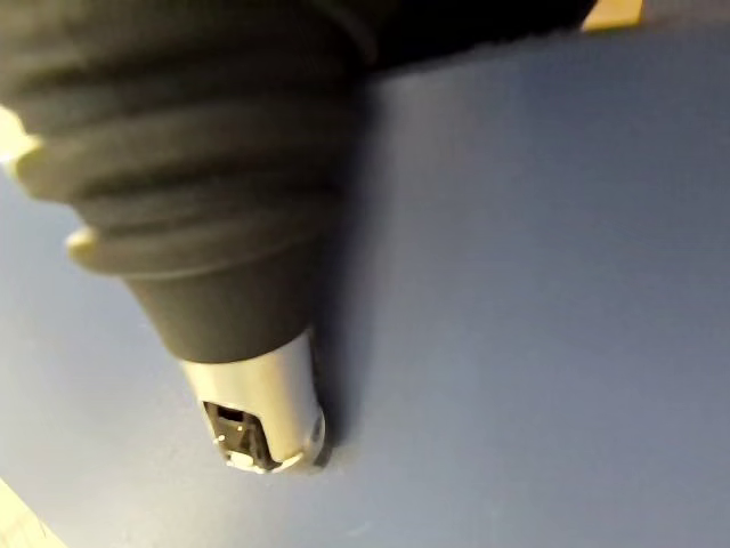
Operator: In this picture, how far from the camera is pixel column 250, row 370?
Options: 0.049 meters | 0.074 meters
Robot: 0.074 meters
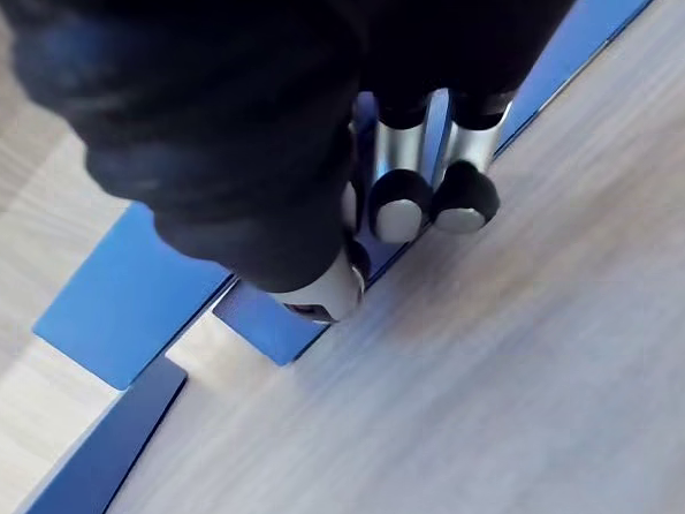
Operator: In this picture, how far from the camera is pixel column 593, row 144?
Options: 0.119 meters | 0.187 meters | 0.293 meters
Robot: 0.119 meters
